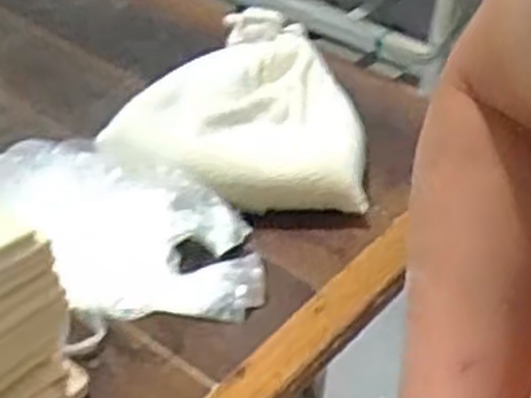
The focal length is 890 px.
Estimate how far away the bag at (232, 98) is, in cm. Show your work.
Edge pixels: (96, 137), (366, 139)
Actual span ≈ 28.1 cm
Span in pixels = √((366 - 96)² + (139 - 137)²) = 270 px
Distance = focal length · actual span / span in pixels = 890 · 28.1 / 270 = 92.6 cm
